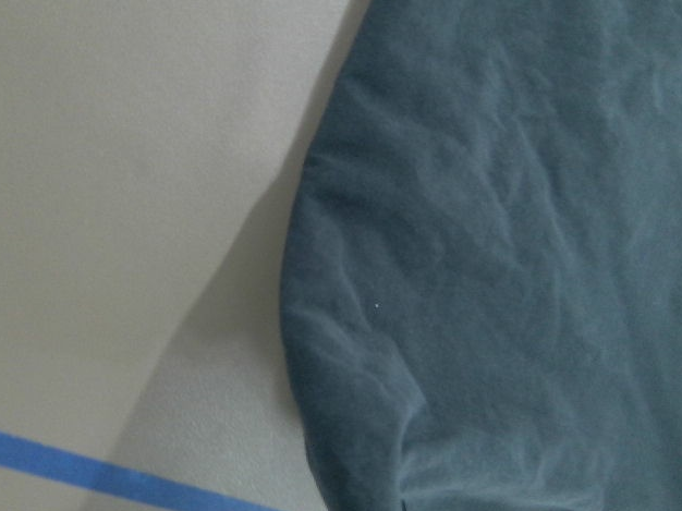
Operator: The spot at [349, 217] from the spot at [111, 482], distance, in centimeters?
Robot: 11.5
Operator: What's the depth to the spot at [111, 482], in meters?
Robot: 0.160
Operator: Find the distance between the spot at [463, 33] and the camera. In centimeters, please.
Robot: 18.5
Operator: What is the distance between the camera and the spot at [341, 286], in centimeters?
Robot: 17.8
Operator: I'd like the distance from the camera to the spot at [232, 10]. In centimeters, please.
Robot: 14.9
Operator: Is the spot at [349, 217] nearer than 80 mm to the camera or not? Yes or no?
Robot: No
